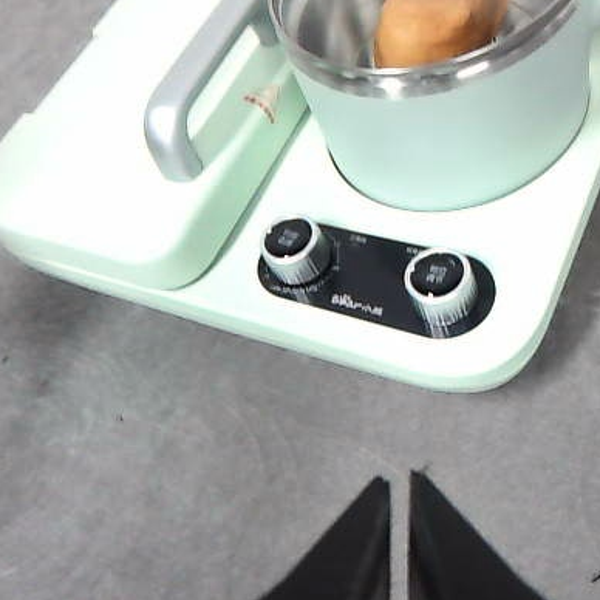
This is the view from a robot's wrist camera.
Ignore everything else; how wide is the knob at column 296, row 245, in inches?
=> Approximately 1.3 in.
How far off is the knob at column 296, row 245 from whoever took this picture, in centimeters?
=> Depth: 36.0 cm.
